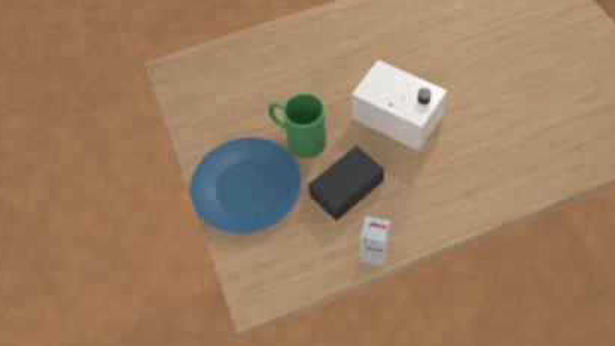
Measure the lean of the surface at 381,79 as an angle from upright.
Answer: 90 degrees
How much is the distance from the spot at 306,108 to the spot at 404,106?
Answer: 16 cm
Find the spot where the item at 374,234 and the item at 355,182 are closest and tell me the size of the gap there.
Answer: 6 cm
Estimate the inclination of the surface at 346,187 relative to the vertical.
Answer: 89 degrees
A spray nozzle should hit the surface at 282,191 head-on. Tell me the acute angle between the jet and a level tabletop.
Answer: 73 degrees
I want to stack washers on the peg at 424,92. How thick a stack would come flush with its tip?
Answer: 2 cm
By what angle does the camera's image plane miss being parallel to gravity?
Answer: 58 degrees
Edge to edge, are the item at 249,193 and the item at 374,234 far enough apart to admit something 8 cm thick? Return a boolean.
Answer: true
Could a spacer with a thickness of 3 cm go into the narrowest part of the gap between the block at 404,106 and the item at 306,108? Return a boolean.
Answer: true
